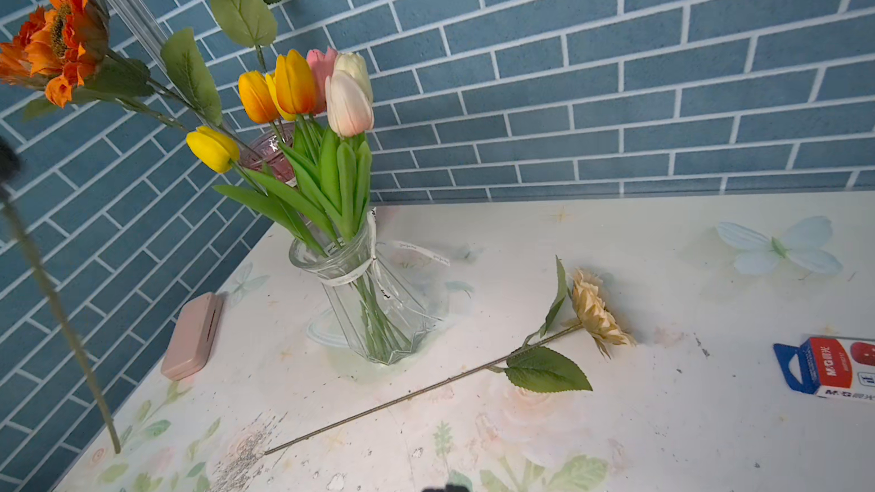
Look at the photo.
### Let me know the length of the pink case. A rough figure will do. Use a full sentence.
The longest measurement of the pink case is around 6 in.

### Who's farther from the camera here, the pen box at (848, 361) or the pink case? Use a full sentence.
Of the pen box at (848, 361) and the pink case, the one with the larger depth is the pink case.

